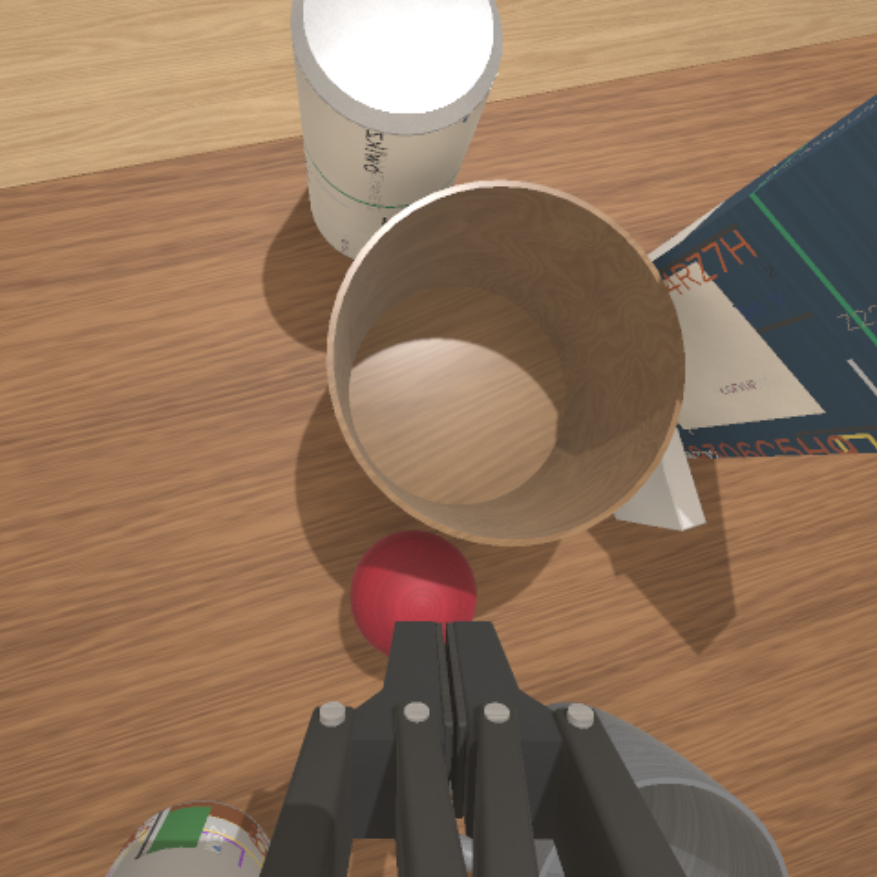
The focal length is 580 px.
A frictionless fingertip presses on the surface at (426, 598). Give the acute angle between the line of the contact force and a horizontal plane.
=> 81 degrees
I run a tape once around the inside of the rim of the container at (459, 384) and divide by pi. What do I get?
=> 4.8 inches
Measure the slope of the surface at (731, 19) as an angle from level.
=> 0 degrees
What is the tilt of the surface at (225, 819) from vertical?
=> 0 degrees
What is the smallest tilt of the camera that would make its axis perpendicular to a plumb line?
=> 80 degrees
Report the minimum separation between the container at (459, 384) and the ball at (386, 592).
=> 0.3 inches
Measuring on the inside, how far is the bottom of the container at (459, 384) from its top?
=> 3.6 inches
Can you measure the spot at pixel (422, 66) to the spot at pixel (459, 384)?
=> 5.7 inches
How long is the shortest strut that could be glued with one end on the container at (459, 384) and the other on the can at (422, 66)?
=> 0.4 inches
